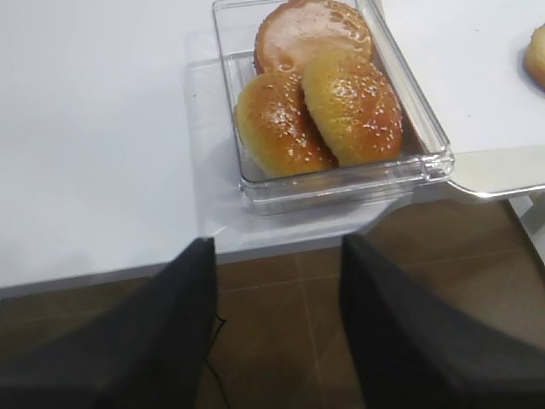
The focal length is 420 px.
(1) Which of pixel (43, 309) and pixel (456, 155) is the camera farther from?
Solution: Pixel (43, 309).
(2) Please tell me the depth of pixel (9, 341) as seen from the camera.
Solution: 1031 millimeters.
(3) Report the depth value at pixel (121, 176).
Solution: 300 millimeters.
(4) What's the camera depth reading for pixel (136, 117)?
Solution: 332 millimeters.
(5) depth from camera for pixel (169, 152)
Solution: 312 millimeters.
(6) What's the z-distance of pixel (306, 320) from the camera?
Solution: 1050 millimeters.
